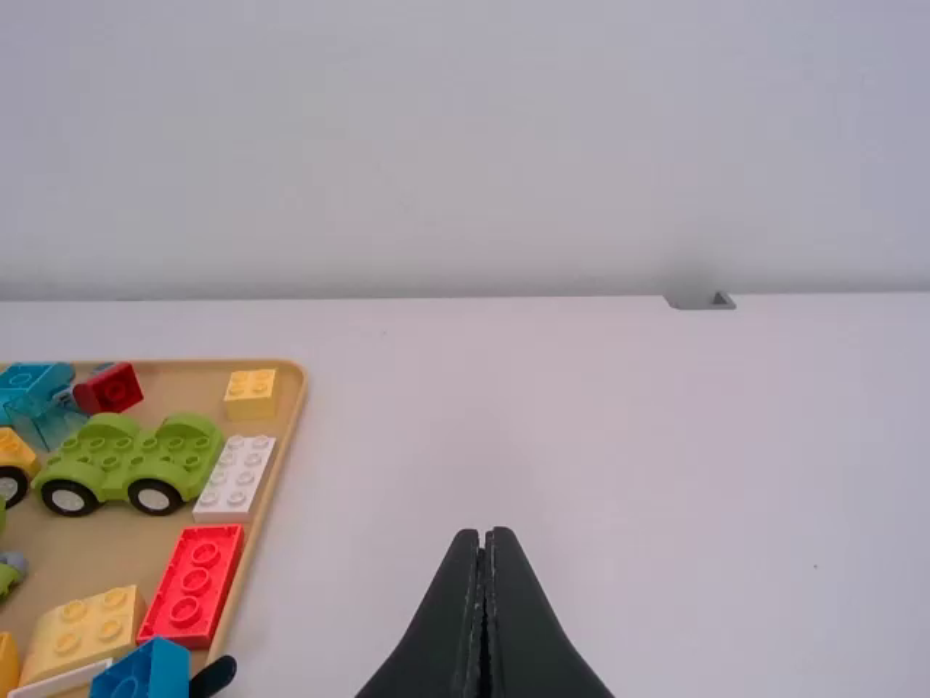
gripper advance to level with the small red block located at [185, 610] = 122 millimetres
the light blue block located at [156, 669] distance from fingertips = 202 millimetres
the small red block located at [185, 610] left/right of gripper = left
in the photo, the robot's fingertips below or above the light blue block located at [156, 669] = above
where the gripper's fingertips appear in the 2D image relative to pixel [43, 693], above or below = above
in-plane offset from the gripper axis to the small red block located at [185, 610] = left 143 millimetres, down 160 millimetres
